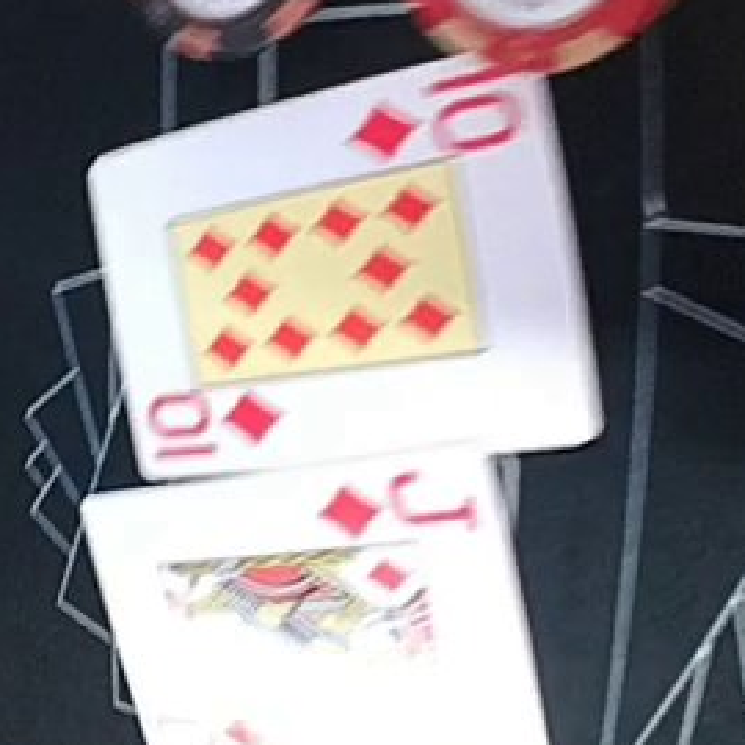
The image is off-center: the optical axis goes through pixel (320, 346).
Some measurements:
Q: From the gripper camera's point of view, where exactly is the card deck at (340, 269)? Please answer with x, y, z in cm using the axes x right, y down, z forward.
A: (0.4, -1.3, 15.7)
